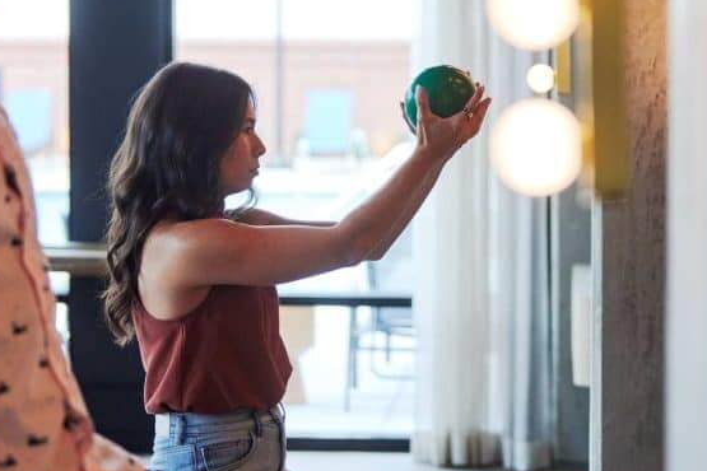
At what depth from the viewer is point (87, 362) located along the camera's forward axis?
19.3 ft

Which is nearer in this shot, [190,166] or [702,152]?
[702,152]

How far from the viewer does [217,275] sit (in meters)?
2.26

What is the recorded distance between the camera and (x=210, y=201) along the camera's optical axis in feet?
7.66

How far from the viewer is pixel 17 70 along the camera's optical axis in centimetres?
602

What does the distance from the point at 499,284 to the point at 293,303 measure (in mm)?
878

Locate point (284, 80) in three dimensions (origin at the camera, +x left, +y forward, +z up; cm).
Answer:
(26, 593, 58)

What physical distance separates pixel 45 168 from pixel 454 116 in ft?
12.8

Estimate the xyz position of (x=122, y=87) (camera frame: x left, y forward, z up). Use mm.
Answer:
(854, 5889, 549)

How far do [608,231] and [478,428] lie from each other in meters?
3.23

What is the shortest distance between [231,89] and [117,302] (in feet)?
1.20

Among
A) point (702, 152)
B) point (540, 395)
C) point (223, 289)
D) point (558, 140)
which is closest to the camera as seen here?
point (702, 152)

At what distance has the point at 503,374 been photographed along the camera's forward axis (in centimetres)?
558

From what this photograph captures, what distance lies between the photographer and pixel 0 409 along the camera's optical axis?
136 centimetres

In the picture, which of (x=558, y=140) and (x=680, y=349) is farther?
(x=558, y=140)

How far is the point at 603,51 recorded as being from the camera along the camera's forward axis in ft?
7.06

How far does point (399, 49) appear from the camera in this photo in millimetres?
5947

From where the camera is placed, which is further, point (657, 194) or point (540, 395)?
point (540, 395)

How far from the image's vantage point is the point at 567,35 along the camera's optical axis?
2.76 meters

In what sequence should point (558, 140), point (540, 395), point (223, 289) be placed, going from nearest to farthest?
point (223, 289), point (558, 140), point (540, 395)

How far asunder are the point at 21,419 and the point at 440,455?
433 centimetres

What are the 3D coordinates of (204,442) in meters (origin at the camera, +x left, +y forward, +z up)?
(0.21, 2.25, -0.29)

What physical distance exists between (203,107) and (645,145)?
69 cm
